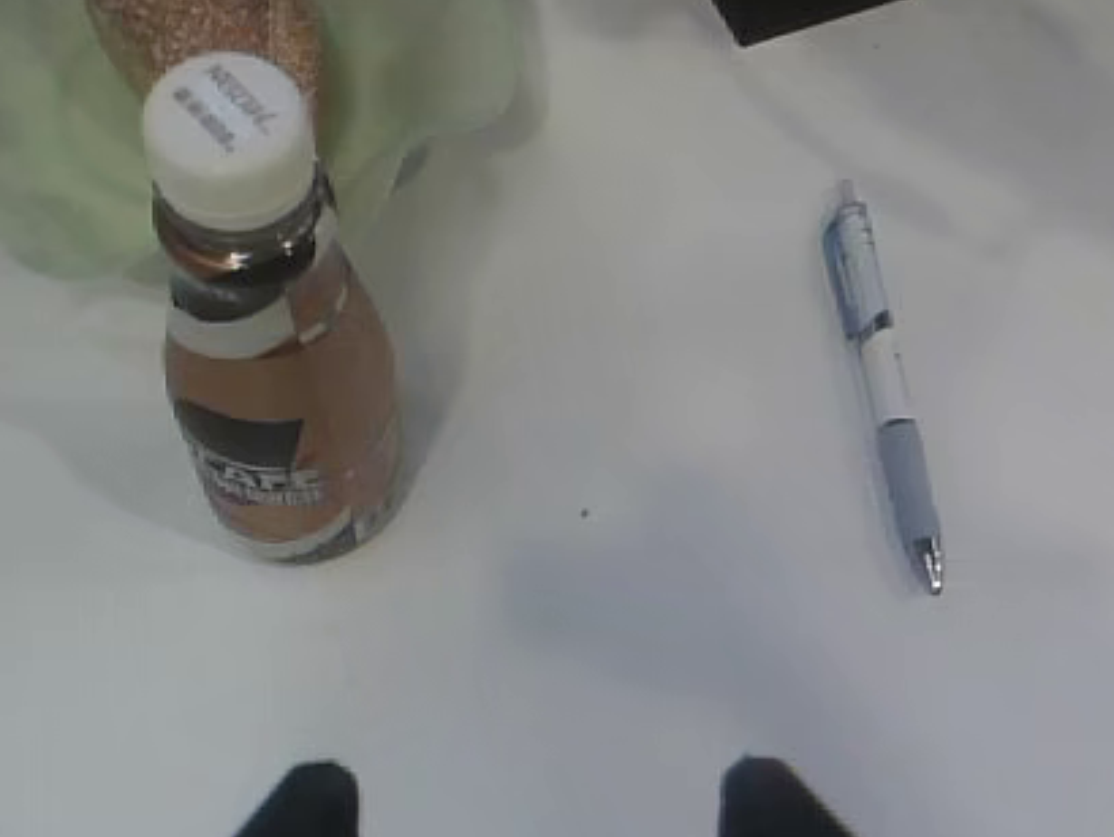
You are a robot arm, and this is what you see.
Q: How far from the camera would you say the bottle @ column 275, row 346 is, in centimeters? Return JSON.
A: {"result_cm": 29.8}
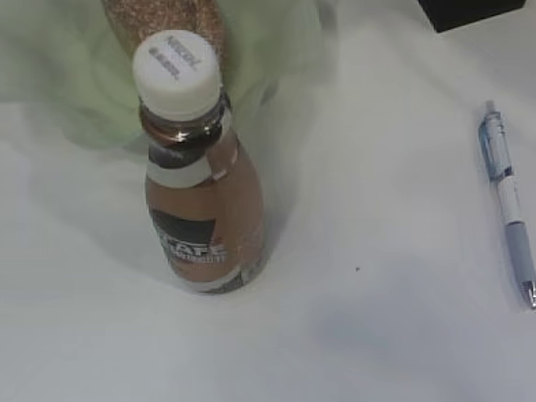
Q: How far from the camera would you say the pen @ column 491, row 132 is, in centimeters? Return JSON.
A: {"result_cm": 43.7}
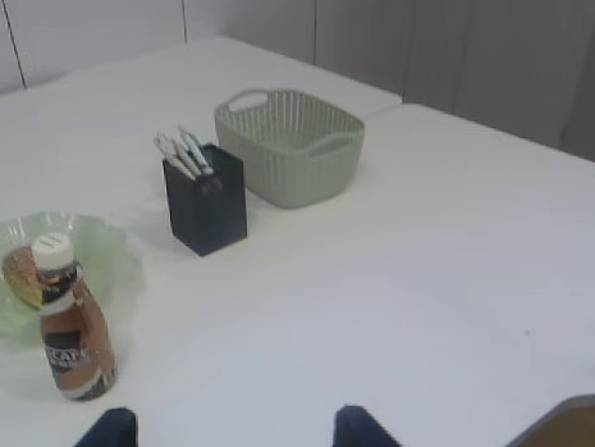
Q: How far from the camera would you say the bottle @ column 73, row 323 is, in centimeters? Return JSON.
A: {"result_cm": 53.6}
